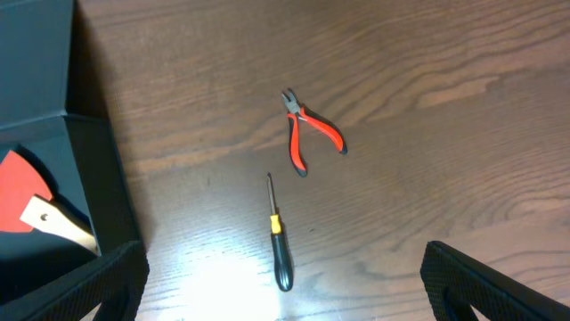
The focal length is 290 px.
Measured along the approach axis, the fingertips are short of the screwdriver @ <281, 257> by 213 millimeters.
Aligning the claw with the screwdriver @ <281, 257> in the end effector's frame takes 2 millimeters to the left and 196 millimeters down.
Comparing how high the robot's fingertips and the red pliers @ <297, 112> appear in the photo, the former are lower.
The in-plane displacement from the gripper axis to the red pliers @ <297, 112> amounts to 18 millimeters to the right and 27 millimeters down.
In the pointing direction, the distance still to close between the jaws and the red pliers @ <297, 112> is 286 millimeters.
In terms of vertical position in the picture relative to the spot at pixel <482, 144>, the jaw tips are further down.
